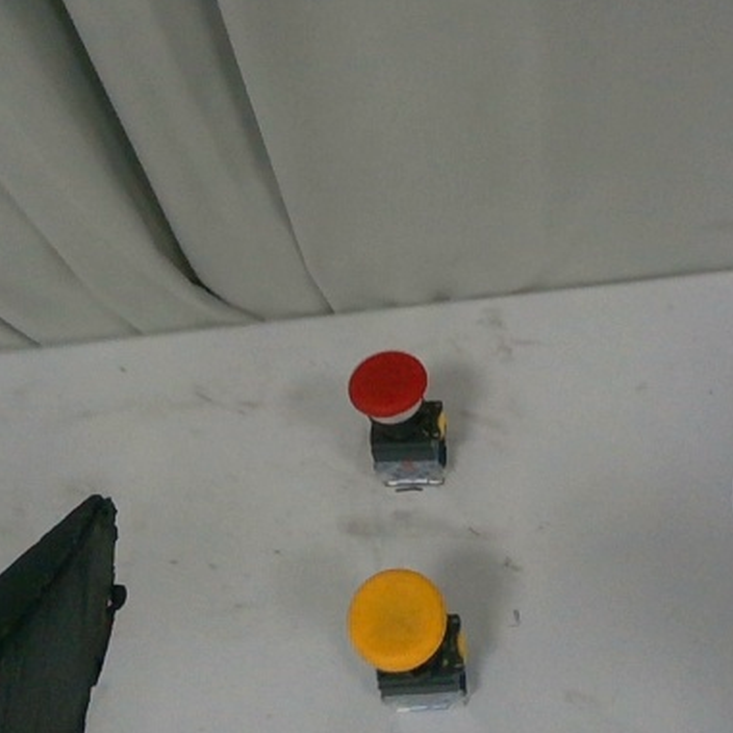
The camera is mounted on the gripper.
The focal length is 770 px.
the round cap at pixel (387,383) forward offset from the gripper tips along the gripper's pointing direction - 8.8 in.
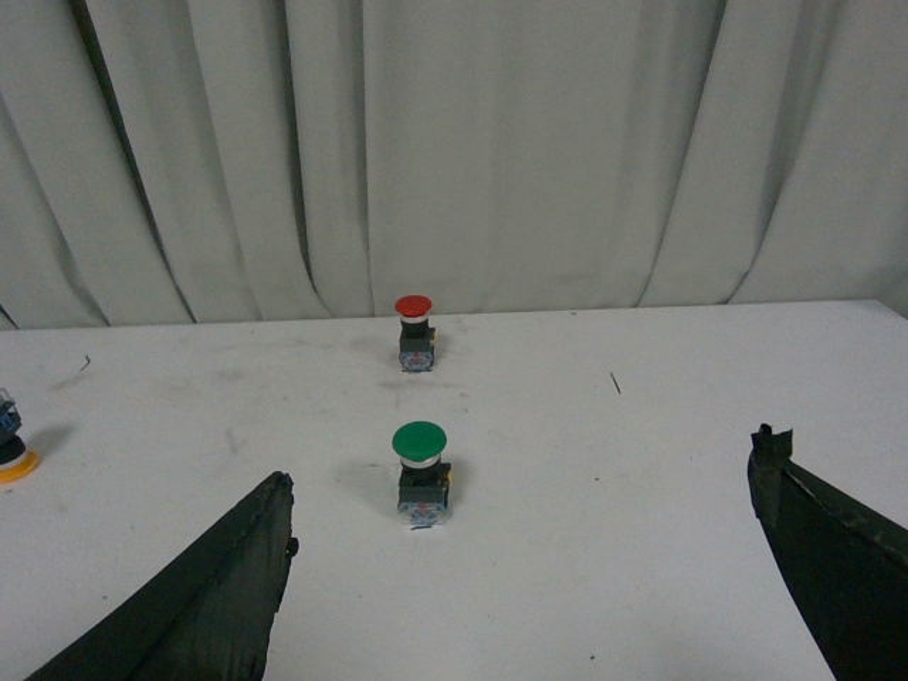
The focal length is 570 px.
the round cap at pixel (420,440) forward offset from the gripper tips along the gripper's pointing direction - 9.3 in.
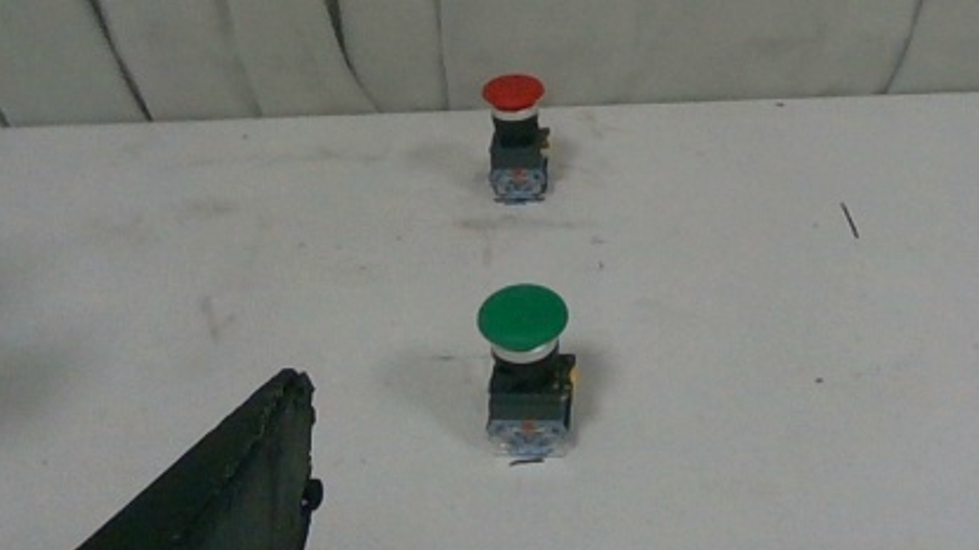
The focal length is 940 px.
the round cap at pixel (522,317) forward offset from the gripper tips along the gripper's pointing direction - 9.3 in.
